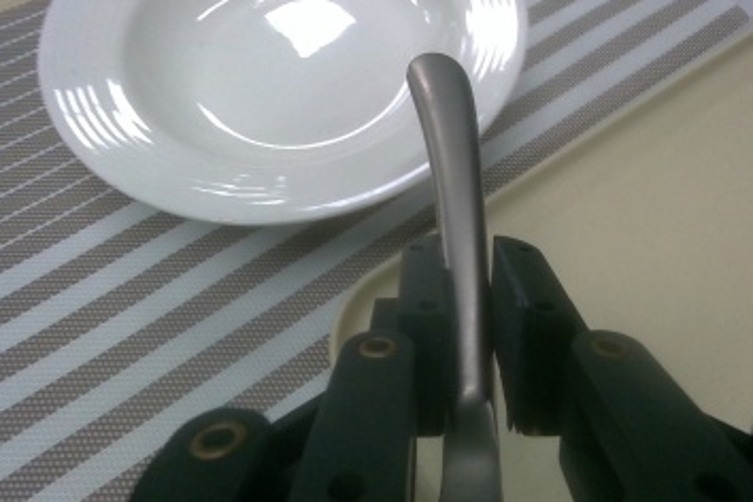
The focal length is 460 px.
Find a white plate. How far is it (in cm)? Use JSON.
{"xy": [226, 98], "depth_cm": 22.0}
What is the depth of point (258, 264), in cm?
19.3
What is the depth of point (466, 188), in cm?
9.6
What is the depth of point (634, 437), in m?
0.053
